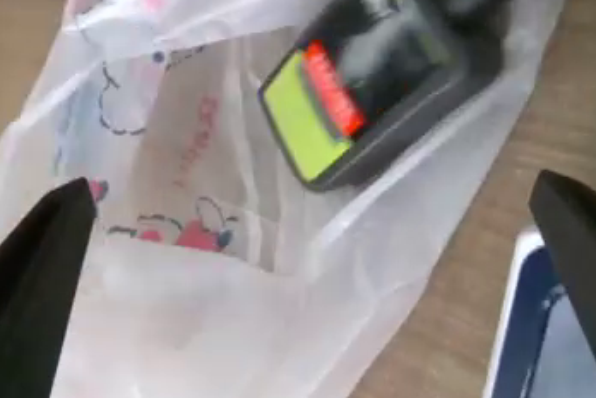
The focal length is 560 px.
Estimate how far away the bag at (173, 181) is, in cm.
26.9
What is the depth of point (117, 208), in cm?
31.6
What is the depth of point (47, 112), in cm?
27.4
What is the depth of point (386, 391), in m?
0.266
